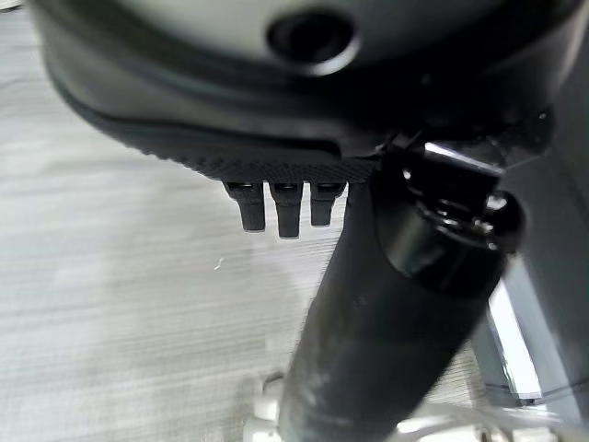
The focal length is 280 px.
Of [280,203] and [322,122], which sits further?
[280,203]

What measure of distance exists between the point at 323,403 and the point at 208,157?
3.16 inches

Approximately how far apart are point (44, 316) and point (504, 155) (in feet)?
2.411

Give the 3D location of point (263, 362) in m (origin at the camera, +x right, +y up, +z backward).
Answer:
(-0.086, -0.253, -0.542)

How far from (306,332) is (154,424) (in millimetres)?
573

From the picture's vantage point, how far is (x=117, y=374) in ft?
1.669

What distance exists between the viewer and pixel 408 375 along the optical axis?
73 mm

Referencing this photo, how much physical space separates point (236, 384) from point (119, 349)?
22.8cm

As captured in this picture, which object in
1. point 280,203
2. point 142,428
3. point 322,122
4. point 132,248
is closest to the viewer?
point 322,122

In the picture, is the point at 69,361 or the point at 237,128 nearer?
the point at 237,128

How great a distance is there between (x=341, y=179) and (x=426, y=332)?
4.4 cm

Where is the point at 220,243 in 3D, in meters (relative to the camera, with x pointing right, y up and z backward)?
(-0.190, -0.024, -0.604)

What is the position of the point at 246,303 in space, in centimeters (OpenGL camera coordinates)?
(-12.7, -14.6, -57.2)

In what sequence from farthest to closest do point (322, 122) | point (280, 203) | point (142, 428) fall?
point (142, 428)
point (280, 203)
point (322, 122)

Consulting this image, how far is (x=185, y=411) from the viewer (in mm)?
505

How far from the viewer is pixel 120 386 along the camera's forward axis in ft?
1.652

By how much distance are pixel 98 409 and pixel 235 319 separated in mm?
273

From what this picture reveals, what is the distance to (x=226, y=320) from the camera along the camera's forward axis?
0.557 meters

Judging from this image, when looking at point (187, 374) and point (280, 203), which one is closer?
point (280, 203)

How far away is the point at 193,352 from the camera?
53.4 cm

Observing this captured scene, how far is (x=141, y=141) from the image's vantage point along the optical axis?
60mm

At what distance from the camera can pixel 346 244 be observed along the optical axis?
73mm

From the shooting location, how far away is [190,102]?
5.0 centimetres
